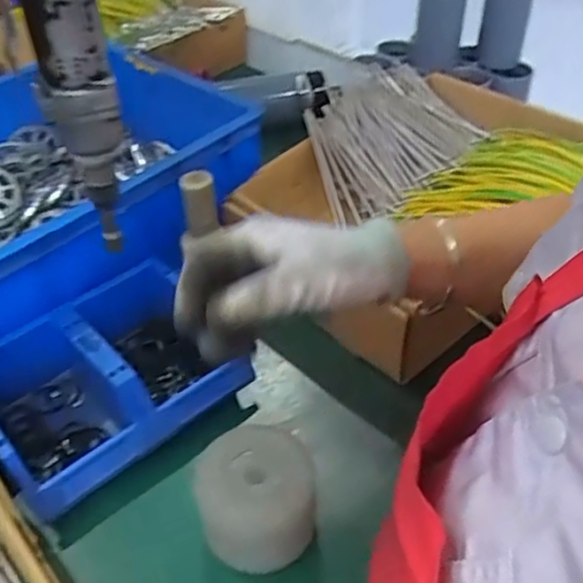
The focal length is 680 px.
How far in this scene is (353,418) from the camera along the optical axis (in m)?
0.615

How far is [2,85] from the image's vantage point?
2.481ft

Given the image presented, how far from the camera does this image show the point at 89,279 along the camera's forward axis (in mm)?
624

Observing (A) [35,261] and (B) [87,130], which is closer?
(B) [87,130]

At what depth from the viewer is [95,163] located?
407 millimetres

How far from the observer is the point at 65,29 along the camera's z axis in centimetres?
34.8

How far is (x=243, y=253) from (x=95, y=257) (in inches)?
10.53

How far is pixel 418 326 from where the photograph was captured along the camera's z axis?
22.98 inches

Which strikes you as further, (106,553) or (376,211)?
(376,211)

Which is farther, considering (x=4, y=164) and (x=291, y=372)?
(x=4, y=164)

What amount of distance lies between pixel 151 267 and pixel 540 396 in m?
0.453

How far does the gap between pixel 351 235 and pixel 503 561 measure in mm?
225

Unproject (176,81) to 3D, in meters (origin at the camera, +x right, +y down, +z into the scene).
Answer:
(-0.143, -0.261, 0.838)

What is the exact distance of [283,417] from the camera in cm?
61.6

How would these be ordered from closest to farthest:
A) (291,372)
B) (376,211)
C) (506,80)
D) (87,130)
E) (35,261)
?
(87,130) < (35,261) < (291,372) < (376,211) < (506,80)

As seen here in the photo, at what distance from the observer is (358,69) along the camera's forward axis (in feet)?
3.474

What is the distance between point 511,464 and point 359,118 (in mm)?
583

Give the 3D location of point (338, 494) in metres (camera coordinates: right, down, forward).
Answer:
(0.038, 0.163, 0.549)

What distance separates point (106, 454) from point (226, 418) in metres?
0.107

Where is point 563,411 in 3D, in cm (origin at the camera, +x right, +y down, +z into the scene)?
(10.4, 4.6, 26.1)

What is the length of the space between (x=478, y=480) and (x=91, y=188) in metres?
0.281

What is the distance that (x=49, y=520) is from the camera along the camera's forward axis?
1.715 ft

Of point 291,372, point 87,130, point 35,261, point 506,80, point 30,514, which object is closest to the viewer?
point 87,130
